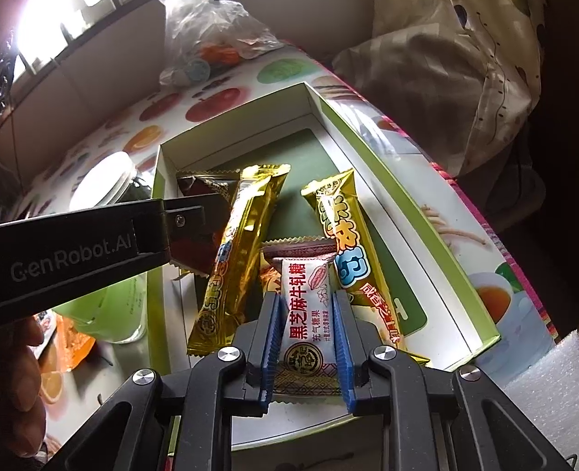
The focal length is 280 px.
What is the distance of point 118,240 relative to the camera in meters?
0.069

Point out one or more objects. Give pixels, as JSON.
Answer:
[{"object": "white foam block", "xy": [556, 386]}]

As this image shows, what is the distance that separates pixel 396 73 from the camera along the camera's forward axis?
436 millimetres

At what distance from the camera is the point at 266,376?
73 mm

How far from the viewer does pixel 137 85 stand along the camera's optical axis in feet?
1.617

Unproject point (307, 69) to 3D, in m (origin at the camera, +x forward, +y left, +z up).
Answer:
(0.330, -0.022, 0.221)

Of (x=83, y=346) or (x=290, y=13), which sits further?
(x=290, y=13)

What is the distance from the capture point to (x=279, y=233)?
0.585 feet

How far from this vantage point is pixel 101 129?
0.479 meters

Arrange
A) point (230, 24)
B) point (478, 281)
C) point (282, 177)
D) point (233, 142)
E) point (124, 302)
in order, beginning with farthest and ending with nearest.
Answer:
point (230, 24), point (233, 142), point (282, 177), point (124, 302), point (478, 281)

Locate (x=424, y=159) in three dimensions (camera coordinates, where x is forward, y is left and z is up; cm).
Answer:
(18.7, -10.0, 5.6)

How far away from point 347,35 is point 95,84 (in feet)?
1.932

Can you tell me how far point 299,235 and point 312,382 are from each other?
0.096 meters

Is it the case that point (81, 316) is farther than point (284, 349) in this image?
Yes

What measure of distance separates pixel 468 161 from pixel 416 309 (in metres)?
0.398

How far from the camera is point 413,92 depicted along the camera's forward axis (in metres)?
0.432

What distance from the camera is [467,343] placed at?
0.109 metres

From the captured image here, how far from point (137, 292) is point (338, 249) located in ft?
0.434
